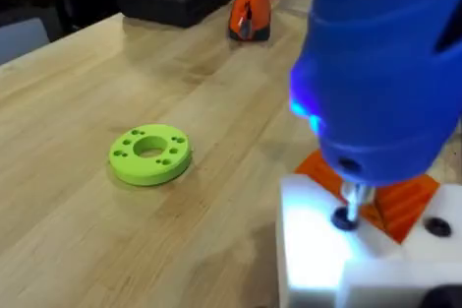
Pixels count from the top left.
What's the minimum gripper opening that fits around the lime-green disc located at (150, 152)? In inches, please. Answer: Maybe 3.3 inches.
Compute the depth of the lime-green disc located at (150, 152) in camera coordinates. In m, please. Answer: It's about 0.425 metres away.
